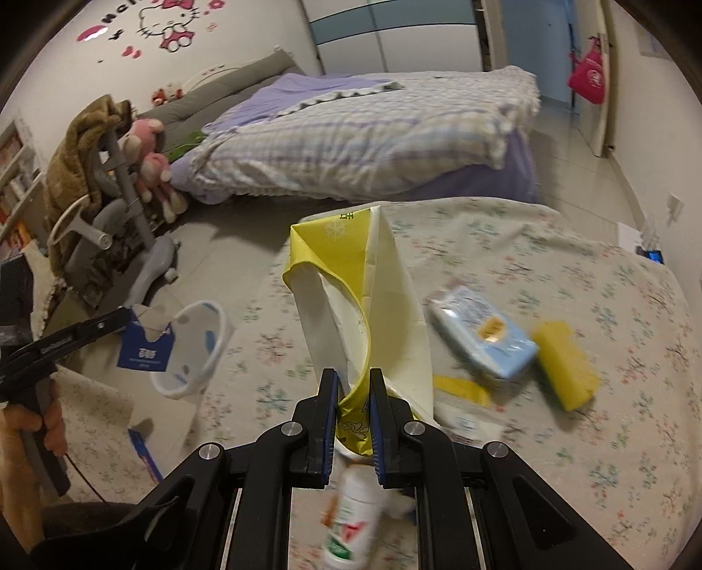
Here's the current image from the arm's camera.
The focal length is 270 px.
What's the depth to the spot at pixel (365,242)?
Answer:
Its depth is about 13.6 cm.
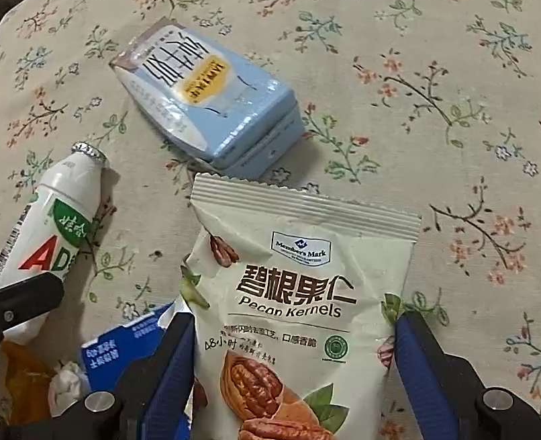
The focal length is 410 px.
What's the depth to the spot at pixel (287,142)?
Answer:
Its depth is about 20.3 cm.
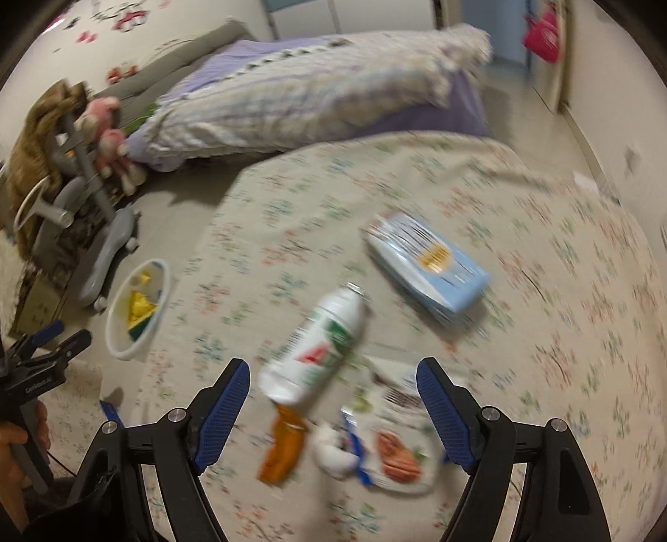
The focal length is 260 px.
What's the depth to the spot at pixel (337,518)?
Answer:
Its depth is about 13.3 cm.
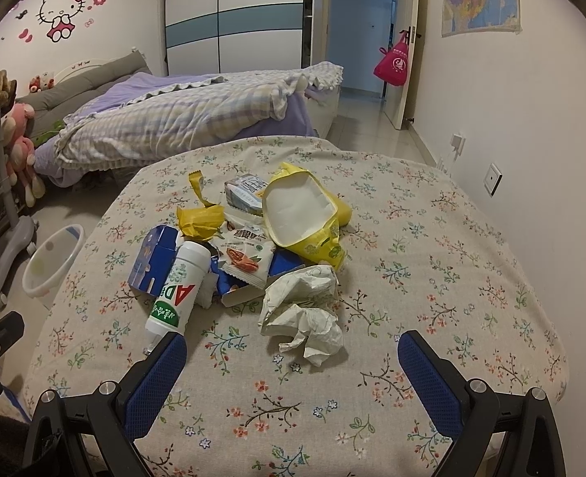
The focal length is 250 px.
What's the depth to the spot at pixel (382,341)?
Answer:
Its depth is about 22.1 cm.
